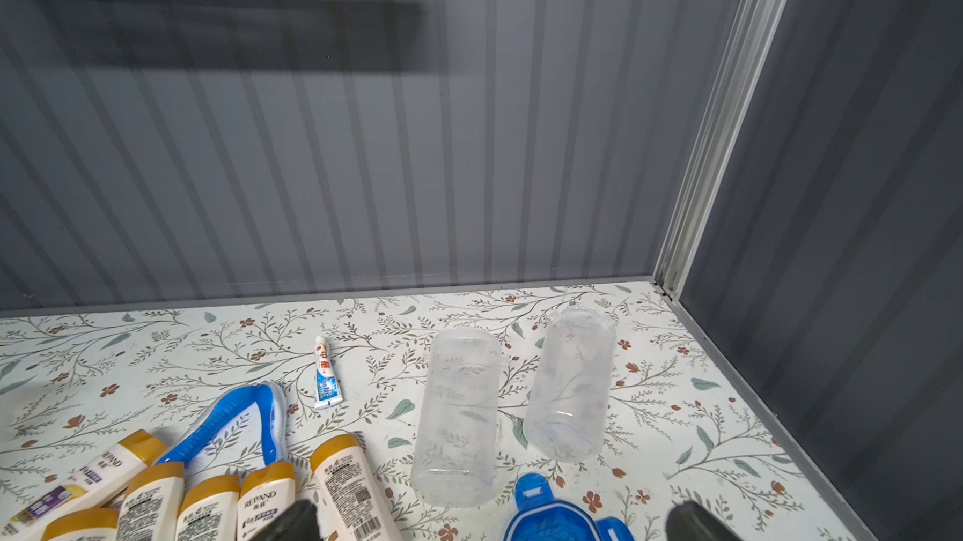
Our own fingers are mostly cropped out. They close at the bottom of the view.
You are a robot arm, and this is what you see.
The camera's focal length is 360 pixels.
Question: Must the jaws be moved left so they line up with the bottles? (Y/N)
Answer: Y

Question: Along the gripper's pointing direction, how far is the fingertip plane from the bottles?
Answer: approximately 13.5 centimeters

